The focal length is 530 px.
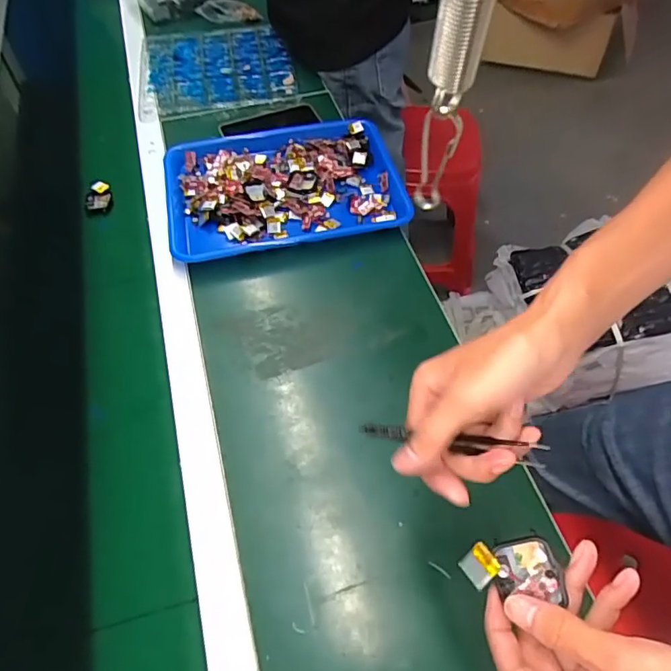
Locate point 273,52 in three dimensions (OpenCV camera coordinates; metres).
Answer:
(-0.116, -0.534, 1.008)

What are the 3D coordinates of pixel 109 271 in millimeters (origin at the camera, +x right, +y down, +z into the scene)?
(-296, -83, 698)

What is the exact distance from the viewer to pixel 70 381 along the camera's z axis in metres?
0.615

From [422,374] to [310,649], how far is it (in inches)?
10.93

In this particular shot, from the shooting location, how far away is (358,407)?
58.8cm

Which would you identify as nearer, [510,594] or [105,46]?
[510,594]

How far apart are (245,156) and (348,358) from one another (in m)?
0.384

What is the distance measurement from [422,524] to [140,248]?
522 mm

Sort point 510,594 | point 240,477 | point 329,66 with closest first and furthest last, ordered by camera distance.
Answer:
point 510,594
point 240,477
point 329,66

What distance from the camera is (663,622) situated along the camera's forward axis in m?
0.739

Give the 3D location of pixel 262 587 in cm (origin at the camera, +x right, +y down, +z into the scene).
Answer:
(-6.6, 22.8, 48.3)

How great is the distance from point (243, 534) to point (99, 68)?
100.2 cm

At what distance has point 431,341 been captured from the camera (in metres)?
0.638

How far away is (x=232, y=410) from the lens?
1.937 ft

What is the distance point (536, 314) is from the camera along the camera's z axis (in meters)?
0.322

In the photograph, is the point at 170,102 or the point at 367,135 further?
the point at 170,102

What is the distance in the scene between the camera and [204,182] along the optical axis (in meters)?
0.778

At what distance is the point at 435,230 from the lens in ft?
5.749

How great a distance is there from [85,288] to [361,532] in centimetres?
45.3

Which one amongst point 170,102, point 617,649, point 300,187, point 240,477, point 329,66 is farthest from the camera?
point 329,66

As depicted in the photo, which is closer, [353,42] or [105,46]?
[353,42]

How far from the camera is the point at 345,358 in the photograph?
0.624 meters

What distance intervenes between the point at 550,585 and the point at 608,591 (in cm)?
3.0
